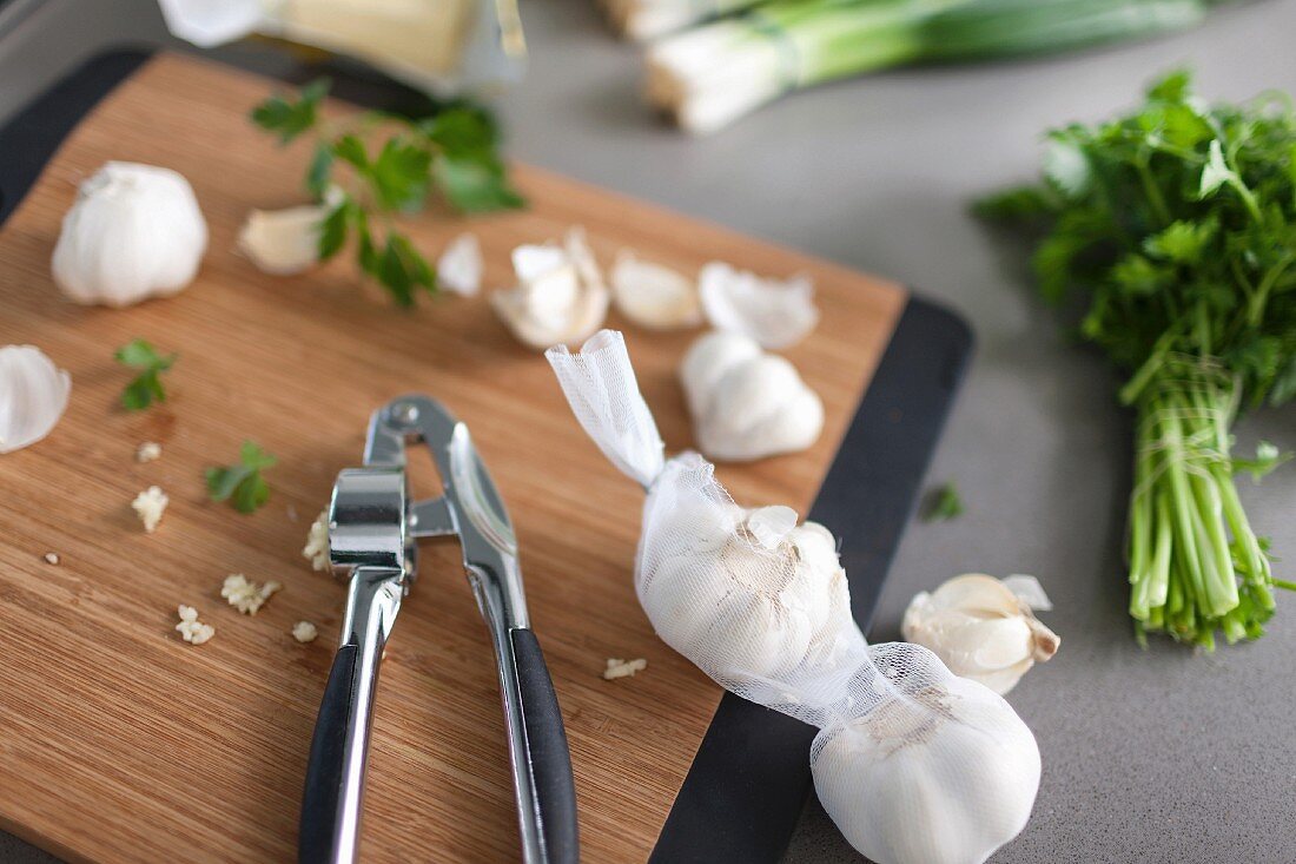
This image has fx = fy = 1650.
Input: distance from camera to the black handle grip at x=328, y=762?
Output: Roughly 40.3 centimeters.
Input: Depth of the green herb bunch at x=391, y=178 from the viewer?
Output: Approximately 53.2 centimeters.
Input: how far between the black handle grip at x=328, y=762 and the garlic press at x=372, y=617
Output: approx 4.6 centimeters
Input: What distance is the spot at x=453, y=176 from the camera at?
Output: Approximately 56.2 centimeters.
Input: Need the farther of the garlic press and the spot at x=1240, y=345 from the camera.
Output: That would be the spot at x=1240, y=345.
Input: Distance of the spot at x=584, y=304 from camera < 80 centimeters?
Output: Yep
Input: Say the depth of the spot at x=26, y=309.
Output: It's roughly 51.6 centimeters from the lens.
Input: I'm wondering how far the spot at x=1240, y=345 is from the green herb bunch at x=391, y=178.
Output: My estimate is 27.3 centimeters.
